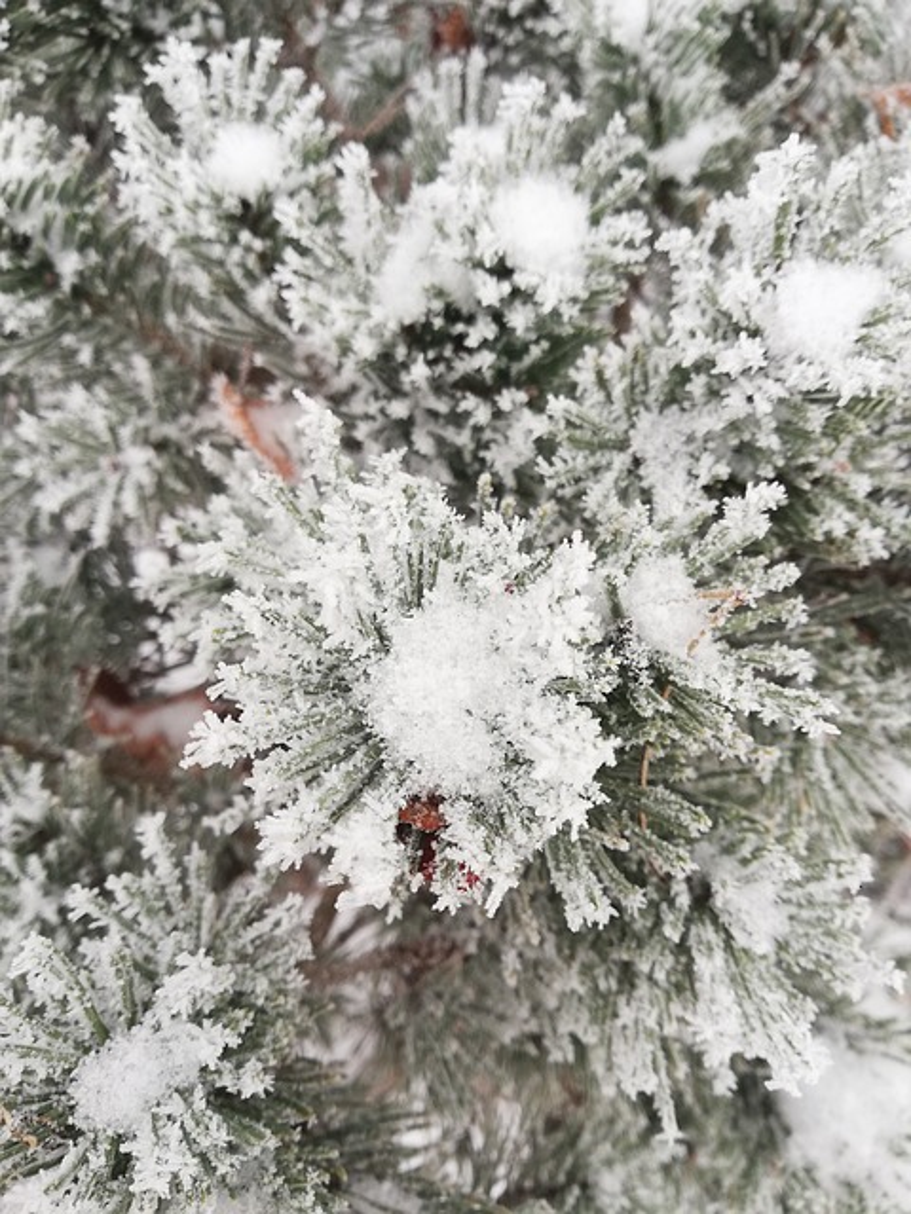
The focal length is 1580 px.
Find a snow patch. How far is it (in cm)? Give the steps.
Location: (667, 607)
Edges: (640, 562), (695, 655)
Span in the image = √((695 - 640)² + (655 - 562)²) = 108 px
True span ≈ 2.3 cm
Depth = focal length × true span / span in the image = 1580 × 2.3 / 108 = 33.6 cm
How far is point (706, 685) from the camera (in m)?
0.325
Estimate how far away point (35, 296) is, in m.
0.424
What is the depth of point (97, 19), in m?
0.456
